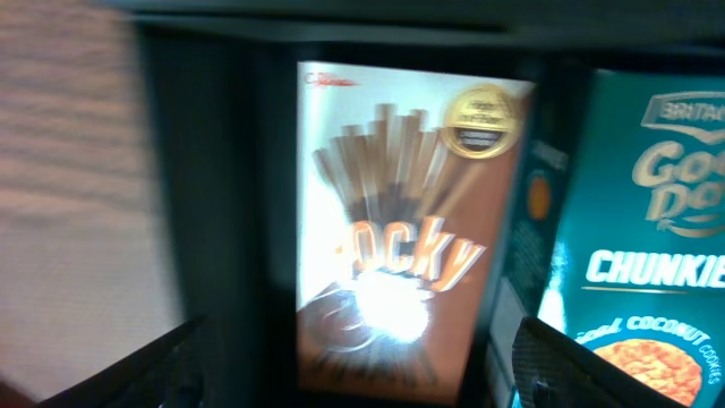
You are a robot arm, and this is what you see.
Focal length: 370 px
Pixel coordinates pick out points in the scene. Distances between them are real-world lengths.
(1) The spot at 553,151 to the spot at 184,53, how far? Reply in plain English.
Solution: The distance separating the spot at 553,151 and the spot at 184,53 is roughly 14.2 cm.
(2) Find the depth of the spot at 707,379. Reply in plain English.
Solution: The spot at 707,379 has a depth from the camera of 13.9 cm.
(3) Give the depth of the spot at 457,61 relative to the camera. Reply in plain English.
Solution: Looking through the camera, the spot at 457,61 is about 11.9 cm away.
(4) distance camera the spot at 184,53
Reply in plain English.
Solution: The spot at 184,53 appears at a camera distance of 14.4 cm.
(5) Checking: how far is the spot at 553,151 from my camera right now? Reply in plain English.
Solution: In camera coordinates, the spot at 553,151 has a depth of 12.1 cm.
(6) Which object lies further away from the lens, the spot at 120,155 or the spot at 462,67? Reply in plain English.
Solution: Between the spot at 120,155 and the spot at 462,67, the more distant from the lens is the spot at 120,155.
